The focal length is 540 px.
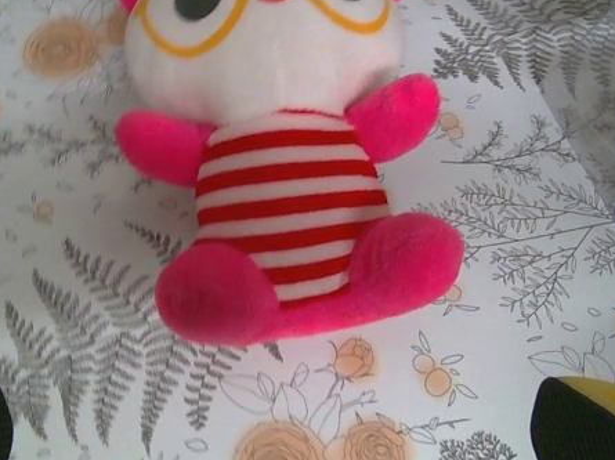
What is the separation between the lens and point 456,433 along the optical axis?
0.245 metres

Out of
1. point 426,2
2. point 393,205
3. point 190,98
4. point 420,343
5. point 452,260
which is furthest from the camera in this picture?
point 426,2

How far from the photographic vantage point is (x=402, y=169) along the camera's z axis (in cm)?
28.3

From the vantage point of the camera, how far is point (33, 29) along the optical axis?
0.279 metres

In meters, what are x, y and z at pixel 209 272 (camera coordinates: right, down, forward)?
(-0.034, 0.014, 0.182)

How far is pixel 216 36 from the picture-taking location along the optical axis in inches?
7.99

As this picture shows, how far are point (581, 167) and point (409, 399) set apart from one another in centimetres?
15.7

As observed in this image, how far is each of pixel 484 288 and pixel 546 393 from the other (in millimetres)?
179

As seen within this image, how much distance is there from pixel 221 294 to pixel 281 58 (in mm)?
91

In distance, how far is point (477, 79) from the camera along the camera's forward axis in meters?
0.308

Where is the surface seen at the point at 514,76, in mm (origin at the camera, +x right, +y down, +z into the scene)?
(117, -87, 312)

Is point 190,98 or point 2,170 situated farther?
point 2,170

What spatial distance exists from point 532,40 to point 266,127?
0.205 m

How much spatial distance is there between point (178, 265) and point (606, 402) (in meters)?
0.134

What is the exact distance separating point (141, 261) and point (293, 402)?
9.4 cm

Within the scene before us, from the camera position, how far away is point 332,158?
0.206m

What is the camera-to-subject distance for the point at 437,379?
0.823ft

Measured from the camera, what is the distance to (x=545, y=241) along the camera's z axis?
0.281 m

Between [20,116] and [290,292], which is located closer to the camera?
[290,292]

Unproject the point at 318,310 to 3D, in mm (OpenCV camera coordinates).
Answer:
(4, 30, 208)

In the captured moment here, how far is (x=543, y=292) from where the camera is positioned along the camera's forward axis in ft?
0.893

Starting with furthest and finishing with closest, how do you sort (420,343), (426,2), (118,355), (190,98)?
(426,2) → (420,343) → (118,355) → (190,98)

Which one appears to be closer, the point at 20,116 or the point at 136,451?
the point at 136,451
